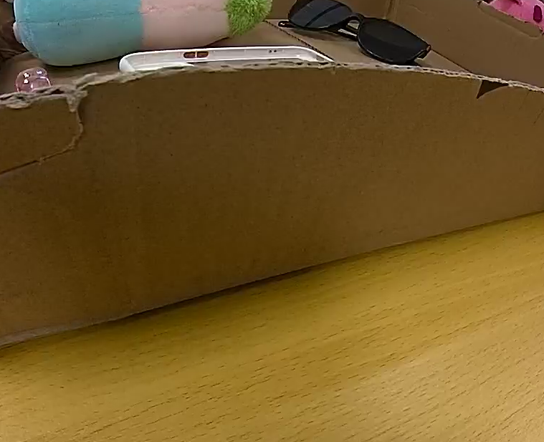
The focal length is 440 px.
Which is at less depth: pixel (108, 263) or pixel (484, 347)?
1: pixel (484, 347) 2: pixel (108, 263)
2
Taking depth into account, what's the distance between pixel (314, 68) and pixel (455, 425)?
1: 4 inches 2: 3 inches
1
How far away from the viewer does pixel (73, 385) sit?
5 inches
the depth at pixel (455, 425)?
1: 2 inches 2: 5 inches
2
